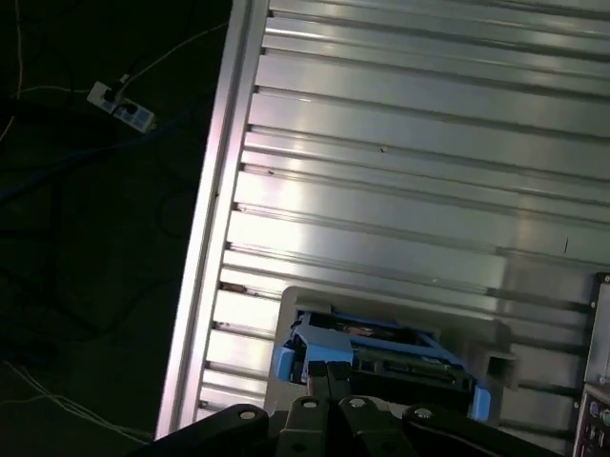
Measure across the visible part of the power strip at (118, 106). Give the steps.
Real span: about 24.8 cm
Edges: (91, 90), (155, 127)
Apparent span = sqrt((155 - 91)^2 + (127 - 90)^2) = 74 px
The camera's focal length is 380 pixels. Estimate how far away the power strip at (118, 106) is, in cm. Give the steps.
Depth = focal length * real span / apparent span = 380 * 24.8 / 74 = 127.4 cm
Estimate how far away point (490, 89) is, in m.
0.362
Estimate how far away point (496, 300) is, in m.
0.355
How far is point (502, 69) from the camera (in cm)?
36.1
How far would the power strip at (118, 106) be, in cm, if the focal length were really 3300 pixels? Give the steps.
Depth = focal length * real span / apparent span = 3300 * 24.8 / 74 = 1105.9 cm
